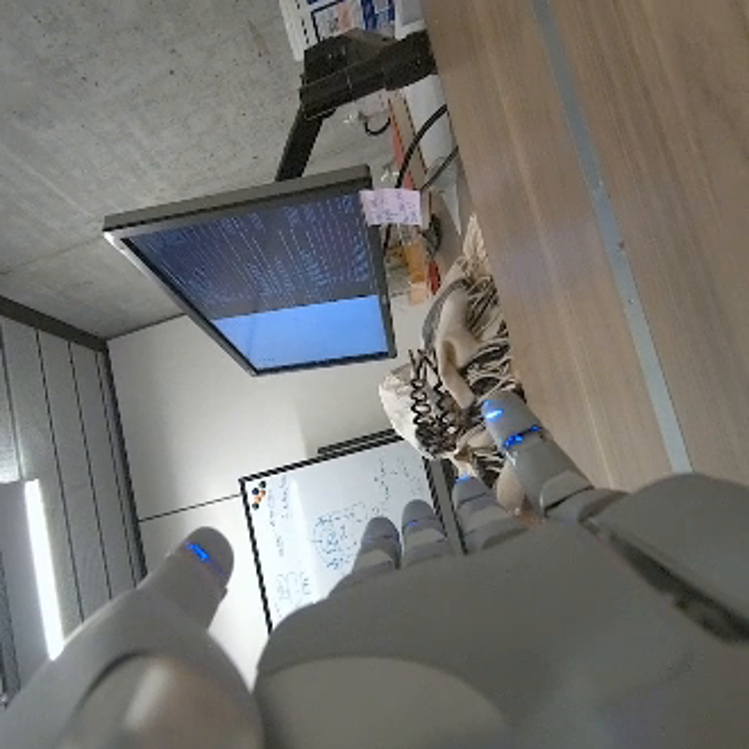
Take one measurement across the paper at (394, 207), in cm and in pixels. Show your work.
Actual size ≈ 7.4 cm
Endpoints: (364, 207), (421, 207)
Size in the image = 421 − 364 = 57 px
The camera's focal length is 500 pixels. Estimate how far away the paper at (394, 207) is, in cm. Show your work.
Depth = focal length × actual size ÷ size in the image = 500 × 7.4 ÷ 57 = 64.9 cm
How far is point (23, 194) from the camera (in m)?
1.42
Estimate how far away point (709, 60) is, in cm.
16.2
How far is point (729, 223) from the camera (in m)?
0.17
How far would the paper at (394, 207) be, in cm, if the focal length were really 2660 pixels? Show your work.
Depth = focal length × actual size ÷ size in the image = 2660 × 7.4 ÷ 57 = 345.3 cm
